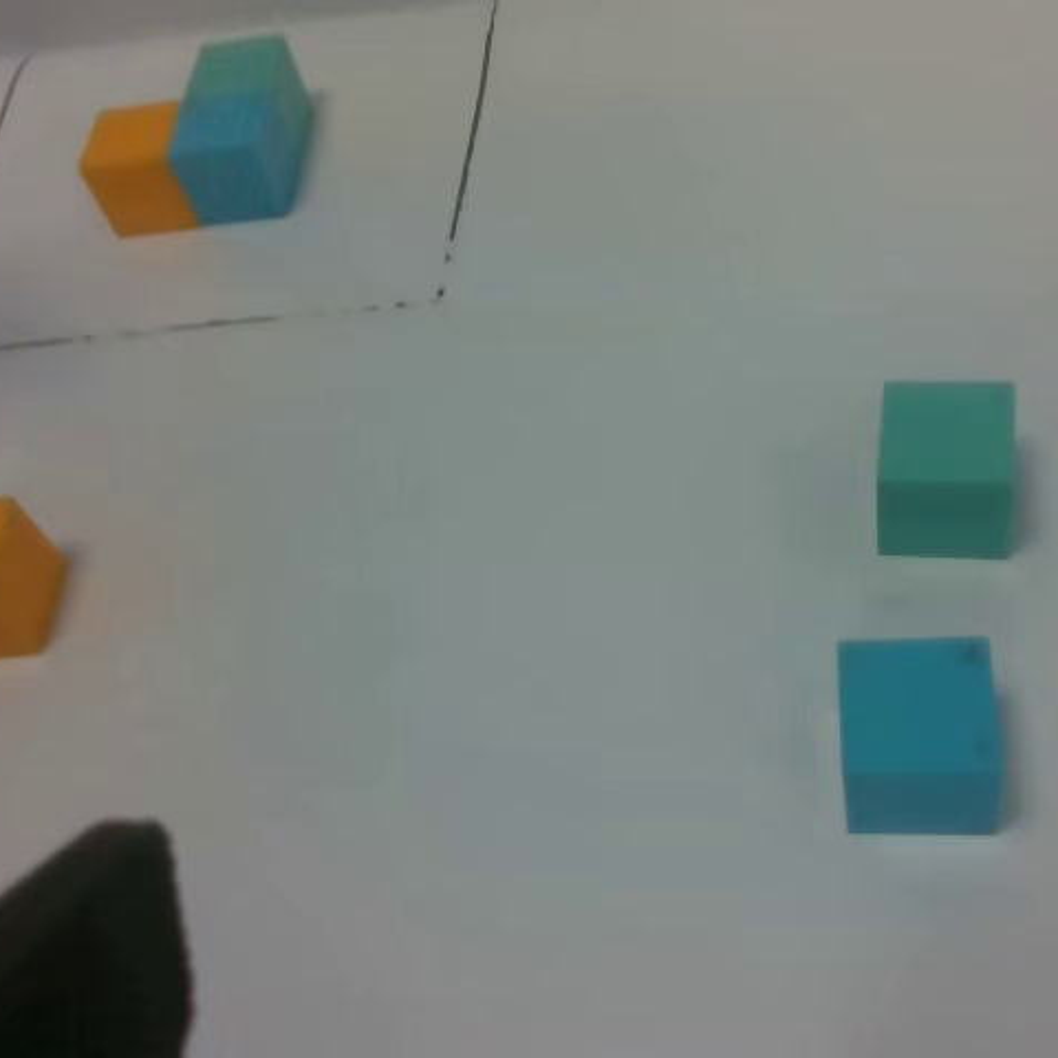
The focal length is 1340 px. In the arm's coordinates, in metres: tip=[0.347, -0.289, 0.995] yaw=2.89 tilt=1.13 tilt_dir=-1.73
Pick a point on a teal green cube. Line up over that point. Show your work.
Teal green cube: at (948, 470)
Spot straight below the gripper: below the picture
Gap right in the picture ≈ 0.071 m
Gap up in the picture ≈ 0.215 m
Picture right, in the arm's axes = (cos(yaw), sin(yaw)) = (cos(2.89), sin(2.89)) = (-0.969, 0.249)
Picture up, in the arm's axes = (-sin(yaw), cos(yaw)) = (-0.249, -0.969)
Move = gap right × picture right + gap up × picture up = 0.071 × (-0.969, 0.249) + 0.215 × (-0.249, -0.969) = (-0.122, -0.191) m
New position = tip + move = (0.347, -0.289) + (-0.122, -0.191) = (0.225, -0.480) m
Distance to move = √((-0.122)² + (-0.191)²) = 0.227 m
Already lined up (within 0.02 m)? 0.227 ≥ 0.02, so no
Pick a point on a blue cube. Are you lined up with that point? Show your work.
Blue cube: at (922, 735)
Spot straight below the gripper: below the picture
Gap right in the picture ≈ 0.049 m
Gap up in the picture ≈ 0.134 m
Picture right, in the arm's axes = (cos(yaw), sin(yaw)) = (cos(2.89), sin(2.89)) = (-0.969, 0.249)
Picture up, in the arm's axes = (-sin(yaw), cos(yaw)) = (-0.249, -0.969)
Move = gap right × picture right + gap up × picture up = 0.049 × (-0.969, 0.249) + 0.134 × (-0.249, -0.969) = (-0.081, -0.118) m
New position = tip + move = (0.347, -0.289) + (-0.081, -0.118) = (0.266, -0.407) m
Distance to move = √((-0.081)² + (-0.118)²) = 0.143 m
Lined up (within 0.02 m)? 0.143 ≥ 0.02, so no
